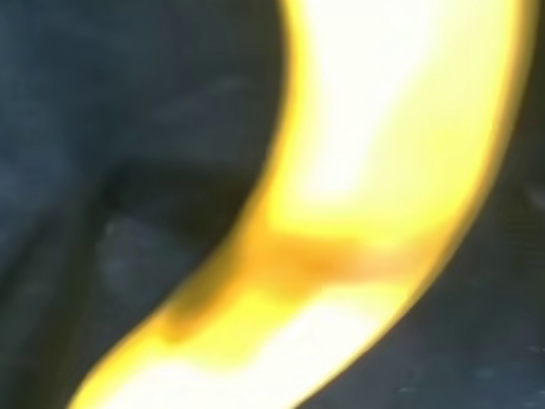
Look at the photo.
> Say the depth of the spot at pixel (x=296, y=282). (in centimetres) A rough figure will do. Leave out the unit.
11
> What's the depth of the spot at pixel (x=469, y=105) in this frame? (in centimetres) A rough figure will do. Leave out the unit.
10
> Depth check: which is nearer the camera, the spot at pixel (x=259, y=100) or the spot at pixel (x=7, y=347)?
spot at pixel (x=7, y=347)
